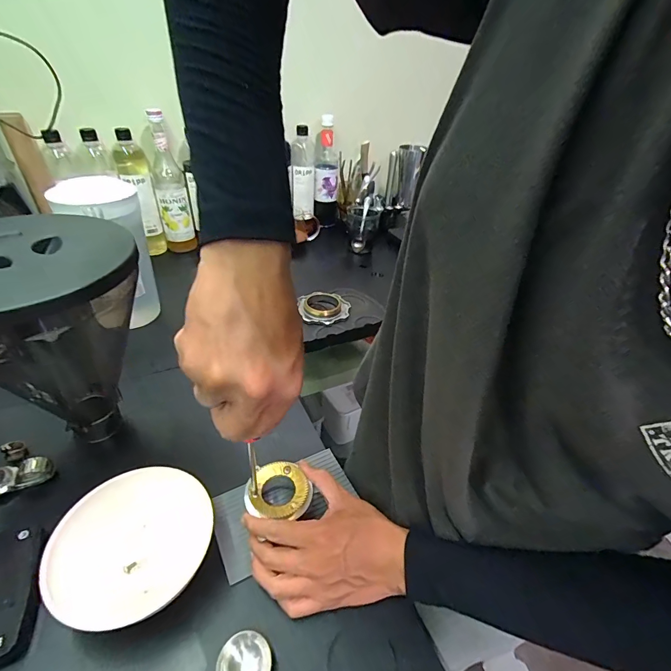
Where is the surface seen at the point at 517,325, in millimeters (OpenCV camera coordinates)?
(99, -6, 202)

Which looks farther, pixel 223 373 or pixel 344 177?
pixel 344 177

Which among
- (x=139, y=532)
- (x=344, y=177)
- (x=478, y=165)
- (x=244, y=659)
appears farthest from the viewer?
(x=344, y=177)

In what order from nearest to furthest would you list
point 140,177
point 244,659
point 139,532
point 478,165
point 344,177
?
point 478,165 < point 244,659 < point 139,532 < point 140,177 < point 344,177

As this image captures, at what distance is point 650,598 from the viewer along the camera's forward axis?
0.285 metres

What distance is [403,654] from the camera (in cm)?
33.7

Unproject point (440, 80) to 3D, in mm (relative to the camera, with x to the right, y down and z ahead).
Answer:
(297, -719, 1044)

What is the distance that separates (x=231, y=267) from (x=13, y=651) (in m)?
0.385

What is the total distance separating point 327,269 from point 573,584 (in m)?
0.792

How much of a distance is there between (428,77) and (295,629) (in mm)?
1223

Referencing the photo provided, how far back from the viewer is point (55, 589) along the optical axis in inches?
12.71

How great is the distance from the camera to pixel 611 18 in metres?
0.133

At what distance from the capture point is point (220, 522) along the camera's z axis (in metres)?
0.421

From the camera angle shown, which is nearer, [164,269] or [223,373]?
[223,373]

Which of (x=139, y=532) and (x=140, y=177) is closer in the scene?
(x=139, y=532)

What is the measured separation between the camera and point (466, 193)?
0.203 m

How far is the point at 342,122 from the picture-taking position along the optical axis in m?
0.990

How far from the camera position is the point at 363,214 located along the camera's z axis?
3.331 feet

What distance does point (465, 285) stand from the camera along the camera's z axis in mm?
219

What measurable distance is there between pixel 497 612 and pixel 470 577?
1.23 inches

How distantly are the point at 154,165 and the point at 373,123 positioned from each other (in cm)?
59.0

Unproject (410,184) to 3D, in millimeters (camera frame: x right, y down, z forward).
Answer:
(235, -473, 1164)

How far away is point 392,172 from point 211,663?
1164mm
